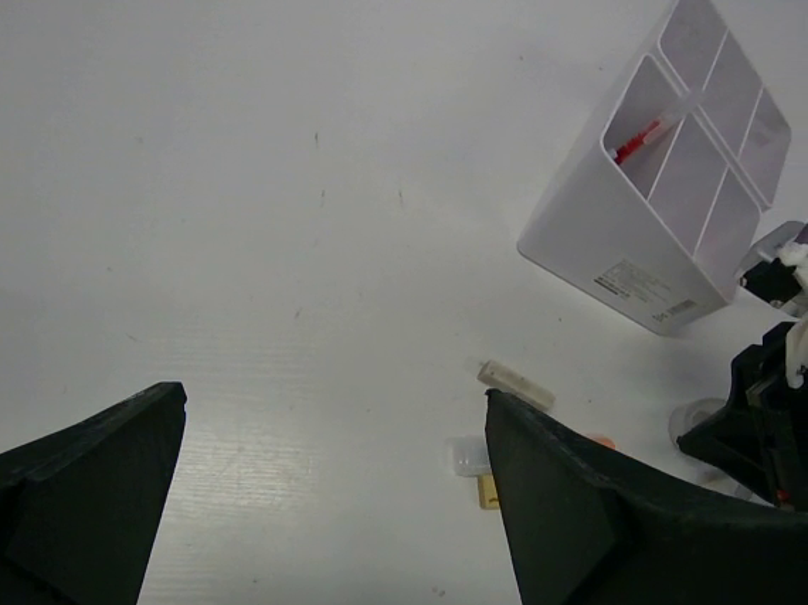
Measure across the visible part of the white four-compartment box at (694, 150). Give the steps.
True size ~ 21.5 cm
Endpoints: (604, 303), (749, 60)
Apparent size = sqrt((749 - 604)**2 + (303 - 60)**2) = 283 px
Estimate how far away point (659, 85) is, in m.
0.373
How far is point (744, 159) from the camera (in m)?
0.405
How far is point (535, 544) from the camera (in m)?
0.108
